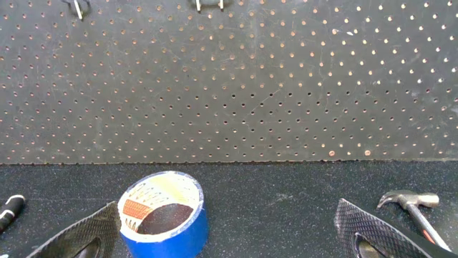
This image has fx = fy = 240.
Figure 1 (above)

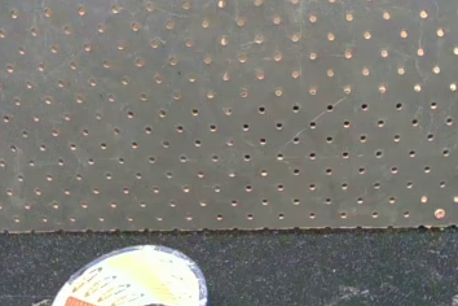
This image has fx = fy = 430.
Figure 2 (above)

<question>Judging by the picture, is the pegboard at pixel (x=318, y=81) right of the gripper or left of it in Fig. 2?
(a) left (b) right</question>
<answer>(b) right</answer>
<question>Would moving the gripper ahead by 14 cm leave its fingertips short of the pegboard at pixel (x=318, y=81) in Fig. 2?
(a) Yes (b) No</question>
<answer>(a) Yes</answer>
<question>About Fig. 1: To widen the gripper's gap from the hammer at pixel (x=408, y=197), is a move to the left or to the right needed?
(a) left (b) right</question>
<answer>(a) left</answer>
